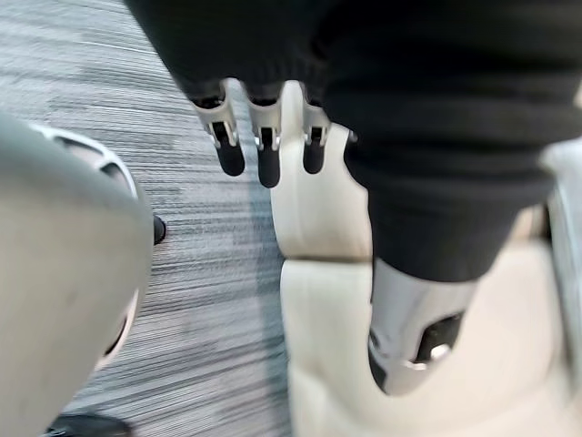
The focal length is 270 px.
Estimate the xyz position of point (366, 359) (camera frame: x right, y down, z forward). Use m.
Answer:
(0.084, 0.168, 0.347)

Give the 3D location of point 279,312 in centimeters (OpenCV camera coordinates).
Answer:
(-4.6, 20.3, 64.1)

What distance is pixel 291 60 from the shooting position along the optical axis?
0.066 metres

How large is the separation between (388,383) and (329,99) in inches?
3.57

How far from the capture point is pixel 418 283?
65 mm

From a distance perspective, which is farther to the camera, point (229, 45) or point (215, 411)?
point (215, 411)

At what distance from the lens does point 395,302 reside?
0.237ft

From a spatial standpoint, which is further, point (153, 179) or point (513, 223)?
point (153, 179)

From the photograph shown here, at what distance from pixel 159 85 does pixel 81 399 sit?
1.957ft

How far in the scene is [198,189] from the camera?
1.921 feet

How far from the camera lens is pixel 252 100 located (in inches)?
5.05

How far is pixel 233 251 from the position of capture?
1.994 ft

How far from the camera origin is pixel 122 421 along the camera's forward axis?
1.601 ft

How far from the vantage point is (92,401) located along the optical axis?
18.46 inches

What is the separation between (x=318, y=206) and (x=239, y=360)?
397mm

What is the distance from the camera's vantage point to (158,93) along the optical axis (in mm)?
564

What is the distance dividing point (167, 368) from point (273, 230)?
347mm

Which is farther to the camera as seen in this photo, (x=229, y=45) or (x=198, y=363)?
(x=198, y=363)

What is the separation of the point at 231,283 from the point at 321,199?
309 mm

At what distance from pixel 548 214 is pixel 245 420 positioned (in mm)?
666

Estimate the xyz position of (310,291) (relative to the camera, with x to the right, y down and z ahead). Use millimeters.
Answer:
(19, 111, 462)
